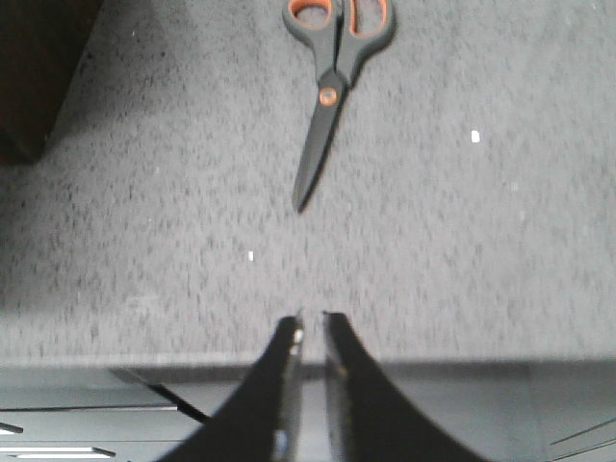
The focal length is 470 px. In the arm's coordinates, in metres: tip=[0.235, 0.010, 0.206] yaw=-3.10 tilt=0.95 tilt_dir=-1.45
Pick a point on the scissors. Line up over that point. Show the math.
Scissors: pixel (332, 88)
Spot straight below the gripper: (342, 427)
Gap right in the image ~ 0.006 m (as if seen from straight overhead; perspective puts the point's pixel left of the landing spot)
Gap up in the image ~ 0.195 m
Image right, in the arm's axes = (cos(yaw), sin(yaw)) = (cos(-3.10), sin(-3.10)) = (-0.999, -0.042)
Image up, in the arm's axes = (-sin(yaw), cos(yaw)) = (0.042, -0.999)
Move = gap right * image right + gap up * image up = 0.006 * (-0.999, -0.042) + 0.195 * (0.042, -0.999) = (0.002, -0.195) m
Target = tip + move = (0.235, 0.010) + (0.002, -0.195) = (0.237, -0.185) m
Distance to move = sqrt(0.002**2 + (-0.195)**2) = 0.195 m
Lined up before the move (within 0.02 m)? 0.195 >= 0.02, so no
